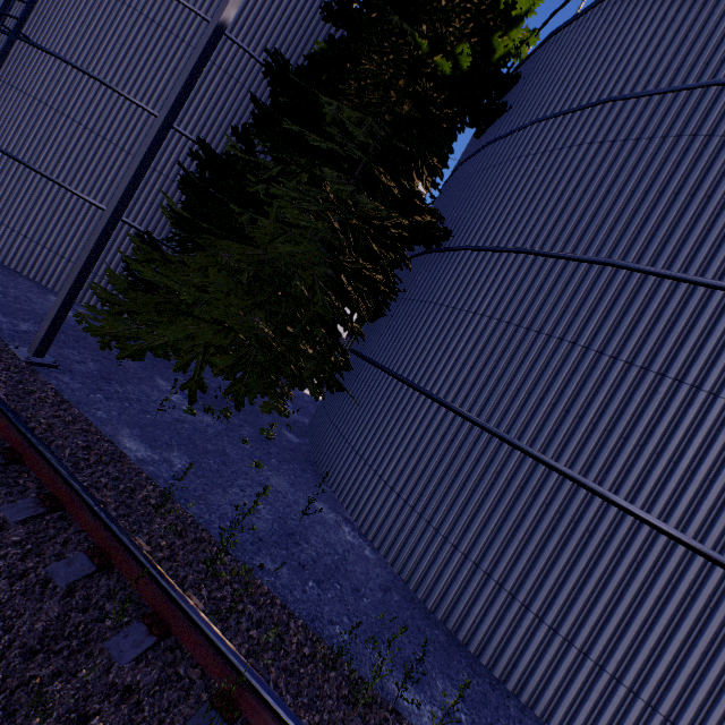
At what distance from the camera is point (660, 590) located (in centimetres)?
428

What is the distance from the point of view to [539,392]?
550cm

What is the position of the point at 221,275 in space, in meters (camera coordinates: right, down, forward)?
(-3.00, -1.84, 7.71)

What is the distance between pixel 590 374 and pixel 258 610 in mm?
5135

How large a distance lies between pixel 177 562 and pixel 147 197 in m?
11.0

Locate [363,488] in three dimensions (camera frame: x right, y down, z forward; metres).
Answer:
(0.01, 2.46, 7.06)

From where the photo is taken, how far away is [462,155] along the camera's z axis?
37.0ft

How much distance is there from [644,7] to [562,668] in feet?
36.4

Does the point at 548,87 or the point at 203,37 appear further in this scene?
the point at 548,87

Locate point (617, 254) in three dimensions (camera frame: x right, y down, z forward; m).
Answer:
(3.86, -1.64, 5.48)

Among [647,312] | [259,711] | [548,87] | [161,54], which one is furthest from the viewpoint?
[161,54]

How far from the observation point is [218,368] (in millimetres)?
8297

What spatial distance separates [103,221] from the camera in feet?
19.6

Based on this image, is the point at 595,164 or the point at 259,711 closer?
the point at 259,711

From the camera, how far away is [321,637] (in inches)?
151

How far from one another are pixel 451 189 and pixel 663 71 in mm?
4720

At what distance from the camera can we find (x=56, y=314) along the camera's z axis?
5980 mm

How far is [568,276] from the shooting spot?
5855 mm

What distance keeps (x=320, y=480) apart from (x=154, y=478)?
367 centimetres

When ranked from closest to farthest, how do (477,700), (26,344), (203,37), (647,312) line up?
1. (477,700)
2. (647,312)
3. (203,37)
4. (26,344)

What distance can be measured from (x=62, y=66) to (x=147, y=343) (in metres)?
9.26

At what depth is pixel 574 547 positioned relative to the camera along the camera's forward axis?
473 centimetres

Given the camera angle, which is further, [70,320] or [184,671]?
[70,320]
